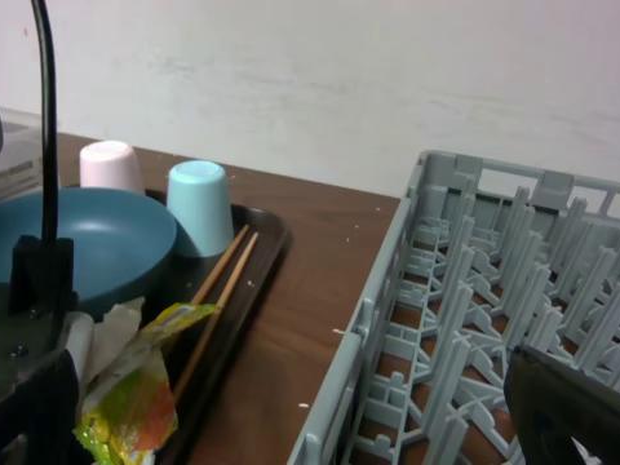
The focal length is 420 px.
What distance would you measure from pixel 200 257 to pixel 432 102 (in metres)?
0.36

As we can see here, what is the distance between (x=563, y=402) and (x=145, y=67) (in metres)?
0.71

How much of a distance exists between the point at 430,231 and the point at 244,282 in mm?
231

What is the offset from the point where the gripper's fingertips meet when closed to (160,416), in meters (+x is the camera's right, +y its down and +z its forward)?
(-0.082, 0.071, 0.141)

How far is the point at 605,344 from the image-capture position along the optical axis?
31.8 centimetres

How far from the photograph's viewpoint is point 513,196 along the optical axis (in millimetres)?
495

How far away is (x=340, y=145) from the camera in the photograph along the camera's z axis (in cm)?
61.5

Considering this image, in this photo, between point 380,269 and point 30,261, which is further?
point 380,269

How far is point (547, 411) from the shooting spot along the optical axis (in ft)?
0.27

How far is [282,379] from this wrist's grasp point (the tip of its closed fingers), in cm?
22.8

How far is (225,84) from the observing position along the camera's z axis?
0.62 metres

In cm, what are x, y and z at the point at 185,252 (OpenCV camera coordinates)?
(-12.7, 2.0, 42.4)

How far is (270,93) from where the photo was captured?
0.61 meters

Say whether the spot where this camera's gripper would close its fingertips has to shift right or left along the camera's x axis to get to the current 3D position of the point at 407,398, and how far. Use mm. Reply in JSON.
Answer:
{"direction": "right", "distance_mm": 69}

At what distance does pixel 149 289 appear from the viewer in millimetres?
333

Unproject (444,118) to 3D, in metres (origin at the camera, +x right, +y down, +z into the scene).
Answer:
(0.177, -0.150, 0.557)

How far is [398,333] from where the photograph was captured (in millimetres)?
351

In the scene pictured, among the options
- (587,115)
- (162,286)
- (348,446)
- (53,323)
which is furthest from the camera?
(587,115)

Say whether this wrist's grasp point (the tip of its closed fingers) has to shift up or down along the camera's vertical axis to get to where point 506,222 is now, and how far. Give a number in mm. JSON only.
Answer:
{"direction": "up", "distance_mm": 45}

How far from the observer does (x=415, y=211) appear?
1.449ft

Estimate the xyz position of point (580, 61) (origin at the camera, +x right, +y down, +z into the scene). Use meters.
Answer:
(0.310, -0.197, 0.489)

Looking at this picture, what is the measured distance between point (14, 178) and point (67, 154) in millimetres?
223

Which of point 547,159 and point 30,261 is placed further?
point 547,159

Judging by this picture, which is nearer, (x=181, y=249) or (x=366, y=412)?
(x=366, y=412)

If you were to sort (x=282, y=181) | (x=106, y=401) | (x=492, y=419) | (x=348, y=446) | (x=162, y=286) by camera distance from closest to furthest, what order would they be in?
(x=106, y=401) < (x=348, y=446) < (x=492, y=419) < (x=162, y=286) < (x=282, y=181)

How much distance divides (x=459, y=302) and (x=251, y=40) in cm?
46.6

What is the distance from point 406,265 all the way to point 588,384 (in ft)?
1.18
